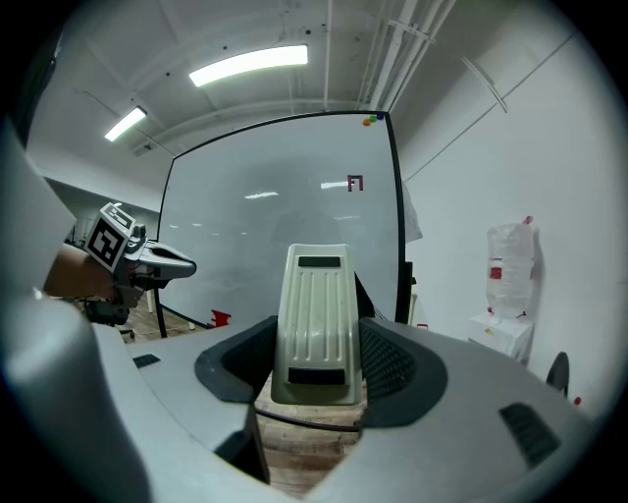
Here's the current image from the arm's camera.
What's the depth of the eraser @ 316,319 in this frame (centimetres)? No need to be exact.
10 centimetres.

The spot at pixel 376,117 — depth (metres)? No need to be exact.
Close to 0.44 metres.

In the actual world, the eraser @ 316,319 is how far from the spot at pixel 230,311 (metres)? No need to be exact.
Just about 0.55 metres.

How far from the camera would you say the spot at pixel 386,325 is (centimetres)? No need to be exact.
Depth: 8 centimetres.

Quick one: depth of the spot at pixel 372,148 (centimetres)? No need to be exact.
Its depth is about 44 centimetres.

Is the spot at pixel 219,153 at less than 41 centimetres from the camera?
no

